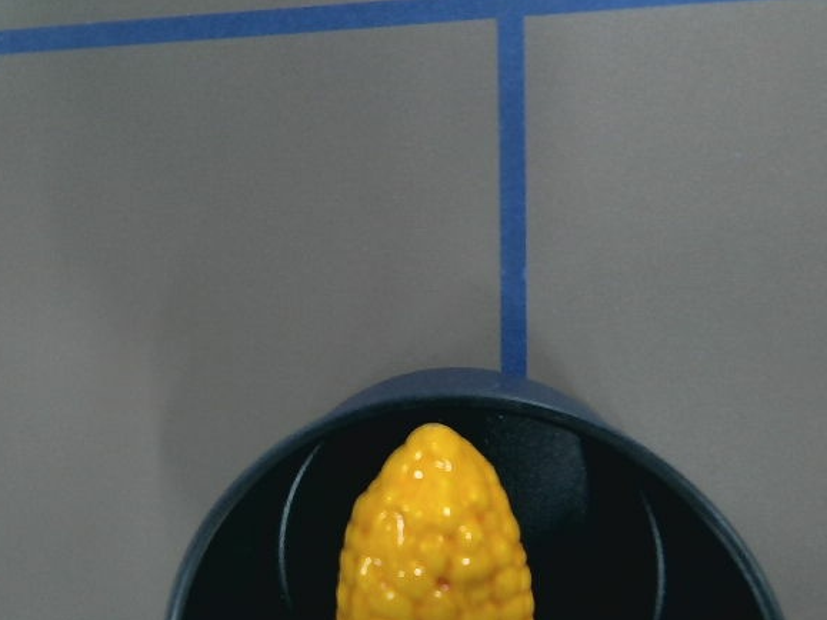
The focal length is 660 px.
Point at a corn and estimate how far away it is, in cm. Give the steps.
Pixel: (434, 577)
Endpoints: (344, 536), (519, 536)
Apparent size = 519 − 344 = 175 px
Actual size ≈ 4.3 cm
Distance = focal length × actual size ÷ apparent size = 660 × 4.3 ÷ 175 = 16.2 cm
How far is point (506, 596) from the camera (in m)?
0.157
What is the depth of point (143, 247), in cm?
27.2
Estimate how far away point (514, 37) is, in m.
0.248
